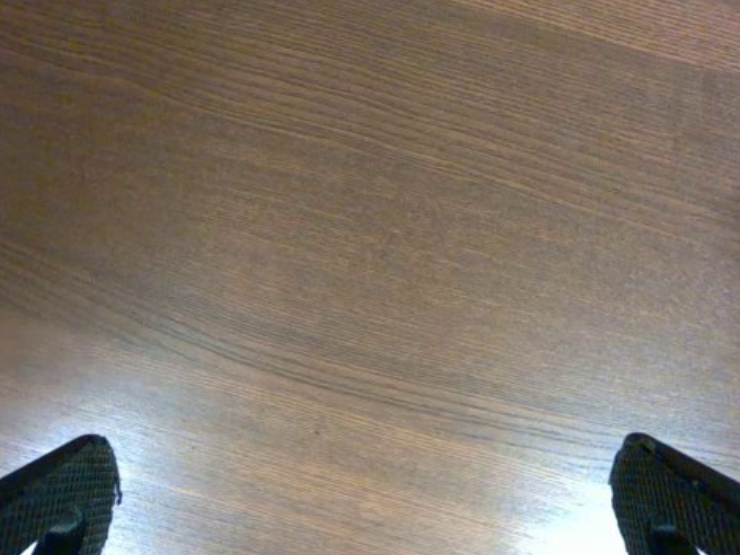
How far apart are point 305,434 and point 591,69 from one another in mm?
310

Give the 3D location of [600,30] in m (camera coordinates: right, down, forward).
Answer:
(0.145, -0.155, 0.317)

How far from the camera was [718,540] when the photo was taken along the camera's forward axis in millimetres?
68

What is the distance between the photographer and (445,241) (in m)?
0.341

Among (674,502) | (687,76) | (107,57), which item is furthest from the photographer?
(107,57)

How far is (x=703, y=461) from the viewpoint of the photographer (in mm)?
349

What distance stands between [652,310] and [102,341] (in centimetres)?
38.3

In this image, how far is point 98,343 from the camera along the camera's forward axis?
1.201 ft

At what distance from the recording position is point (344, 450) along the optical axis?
36.5cm

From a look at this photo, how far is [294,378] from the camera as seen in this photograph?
0.360m

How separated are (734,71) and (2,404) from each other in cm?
55.4

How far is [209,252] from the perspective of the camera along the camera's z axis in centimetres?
35.2

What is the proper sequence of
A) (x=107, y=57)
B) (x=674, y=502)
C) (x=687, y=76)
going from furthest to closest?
(x=107, y=57) > (x=687, y=76) > (x=674, y=502)

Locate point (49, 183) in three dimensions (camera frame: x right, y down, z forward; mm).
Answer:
(-223, -66, 353)

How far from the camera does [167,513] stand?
0.380 meters

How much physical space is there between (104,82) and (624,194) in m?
0.353

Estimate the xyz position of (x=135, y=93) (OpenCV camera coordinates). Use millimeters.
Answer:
(-157, -123, 341)

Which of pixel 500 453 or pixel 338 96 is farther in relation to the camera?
pixel 500 453

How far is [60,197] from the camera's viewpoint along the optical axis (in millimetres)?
354

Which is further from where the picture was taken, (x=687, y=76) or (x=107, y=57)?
(x=107, y=57)

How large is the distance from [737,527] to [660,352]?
315 mm

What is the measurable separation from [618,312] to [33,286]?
1.341 ft

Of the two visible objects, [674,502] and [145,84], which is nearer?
[674,502]
